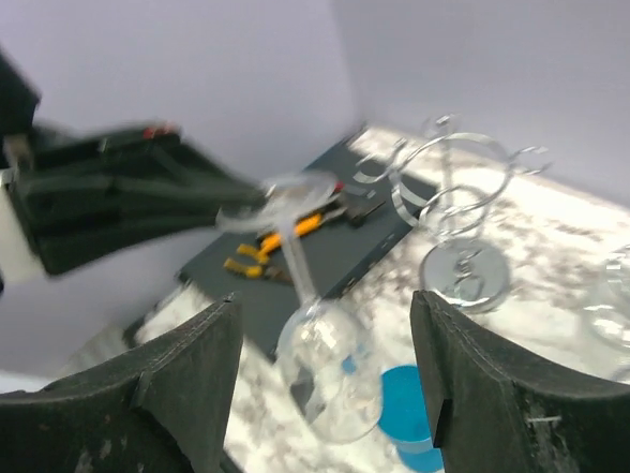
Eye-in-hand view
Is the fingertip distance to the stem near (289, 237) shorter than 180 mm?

yes

